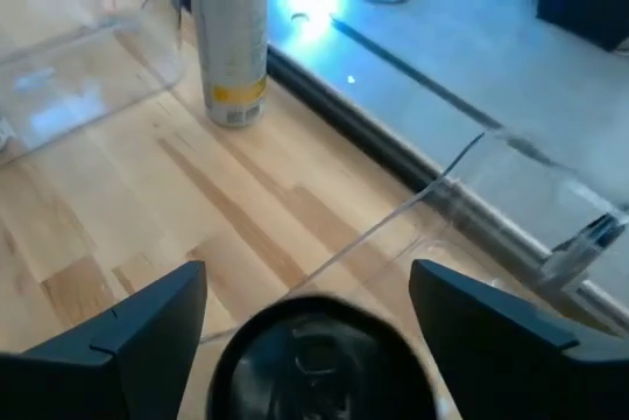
Aligning the claw with the can at <230, 19> in the gripper's frame takes 46 millimeters to the left and 88 millimeters up.
Moving straight along its axis, the tool tip reaches the level of the can at <230, 19> after 198 millimeters.
